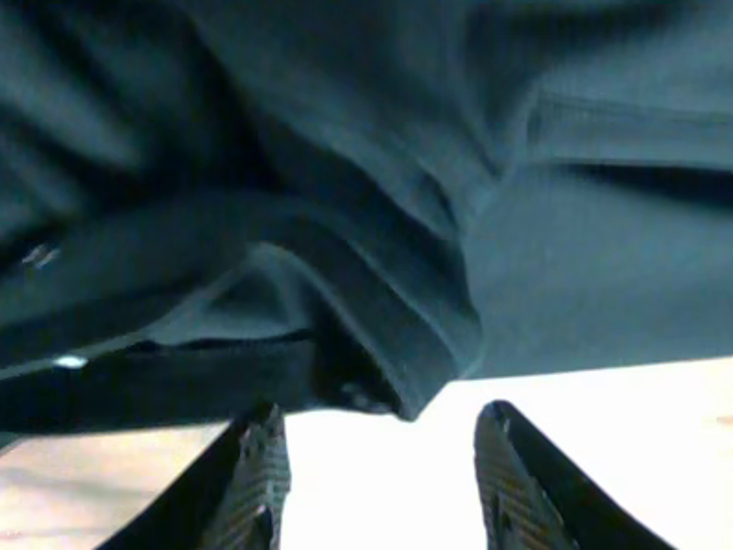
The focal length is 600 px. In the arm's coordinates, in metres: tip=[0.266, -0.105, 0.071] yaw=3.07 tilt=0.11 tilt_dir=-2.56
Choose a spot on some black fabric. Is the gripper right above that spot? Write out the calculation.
Black fabric: at (300, 143)
Going straight down, the gripper lands at: (356, 265)
Error right in the image ≈ -0.014 m
Error up in the image ≈ 0.027 m
Image right, in the arm's axes = (cos(yaw), sin(yaw)) = (cos(3.07), sin(3.07)) = (-0.997, 0.072)
Image up, in the arm's axes = (-sin(yaw), cos(yaw)) = (-0.072, -0.997)
Move = error right * image right + error up * image up = -0.014 * (-0.997, 0.072) + 0.027 * (-0.072, -0.997) = (0.012, -0.028) m
New position = tip + move = (0.266, -0.105) + (0.012, -0.028) = (0.278, -0.133) m
Length of the move = sqrt(0.012^2 + (-0.028)^2) = 0.030 m
Lined up (within 0.02 m)? 0.030 >= 0.02, so no
